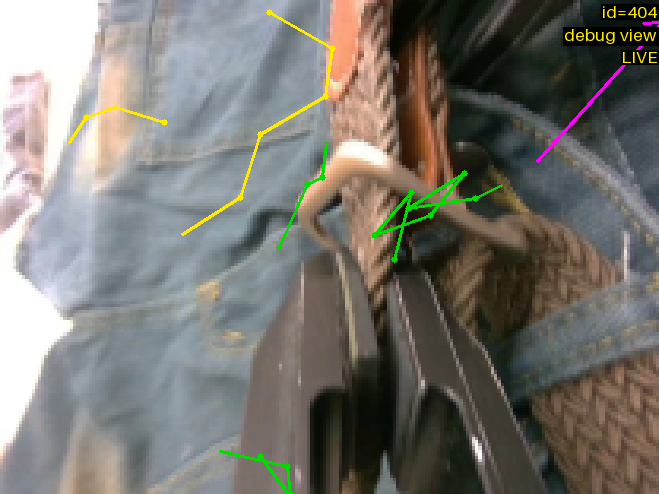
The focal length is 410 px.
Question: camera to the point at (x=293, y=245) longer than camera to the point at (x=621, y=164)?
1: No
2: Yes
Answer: 2: Yes

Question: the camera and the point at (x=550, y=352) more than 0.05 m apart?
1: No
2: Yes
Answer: 2: Yes

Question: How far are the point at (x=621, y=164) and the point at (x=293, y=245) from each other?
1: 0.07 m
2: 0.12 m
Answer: 2: 0.12 m

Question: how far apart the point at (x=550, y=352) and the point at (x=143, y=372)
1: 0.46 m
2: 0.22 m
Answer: 2: 0.22 m

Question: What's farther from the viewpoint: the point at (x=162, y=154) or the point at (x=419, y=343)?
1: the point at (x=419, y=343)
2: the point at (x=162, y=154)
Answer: 2: the point at (x=162, y=154)

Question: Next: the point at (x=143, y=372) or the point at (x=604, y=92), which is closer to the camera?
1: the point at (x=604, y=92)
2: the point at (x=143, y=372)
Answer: 1: the point at (x=604, y=92)

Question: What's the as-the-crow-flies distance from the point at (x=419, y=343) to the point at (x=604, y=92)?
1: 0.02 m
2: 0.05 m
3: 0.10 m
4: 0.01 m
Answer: 3: 0.10 m

